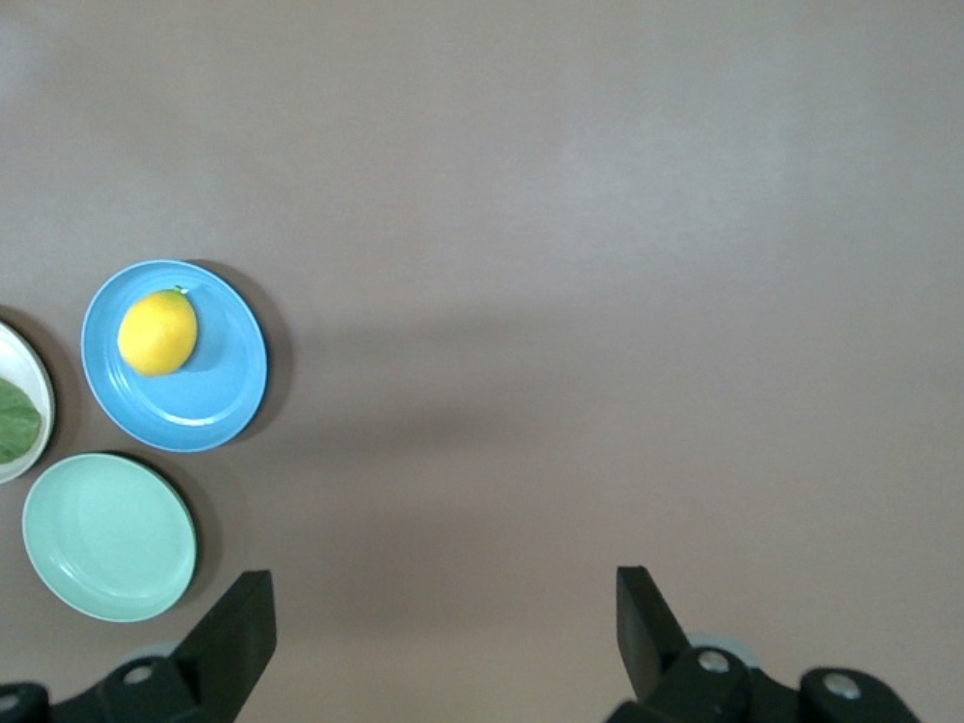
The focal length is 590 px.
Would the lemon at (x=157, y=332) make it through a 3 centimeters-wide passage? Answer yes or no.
no
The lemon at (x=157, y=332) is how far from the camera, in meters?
roughly 0.543 meters
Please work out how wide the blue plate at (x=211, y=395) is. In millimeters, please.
roughly 195 millimeters
